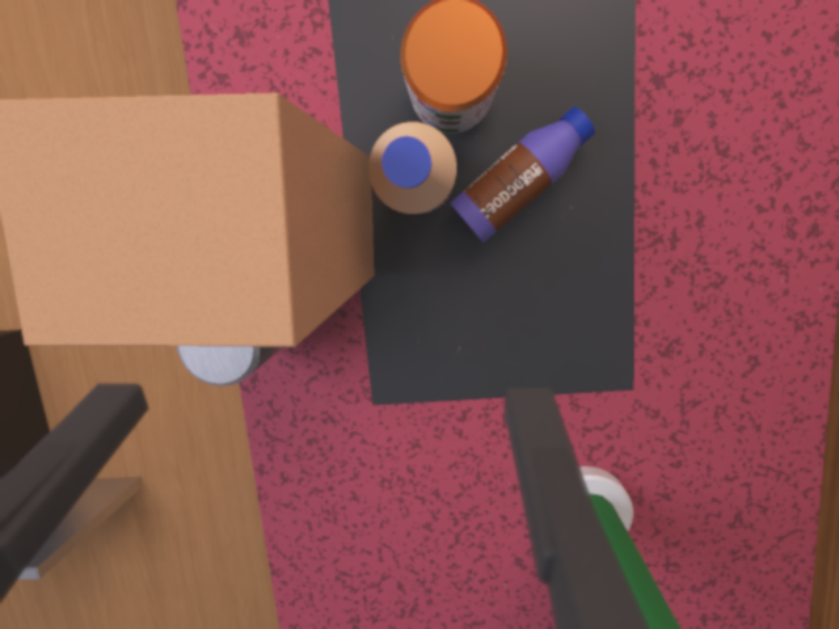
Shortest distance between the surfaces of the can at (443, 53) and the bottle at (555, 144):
4 centimetres
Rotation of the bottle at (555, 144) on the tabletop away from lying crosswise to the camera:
41 degrees
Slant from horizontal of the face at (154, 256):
0 degrees
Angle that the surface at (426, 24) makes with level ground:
0 degrees
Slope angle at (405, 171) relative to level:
0 degrees
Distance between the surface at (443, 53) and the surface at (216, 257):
22 centimetres
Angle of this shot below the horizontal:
78 degrees
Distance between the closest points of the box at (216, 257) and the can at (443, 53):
6 centimetres
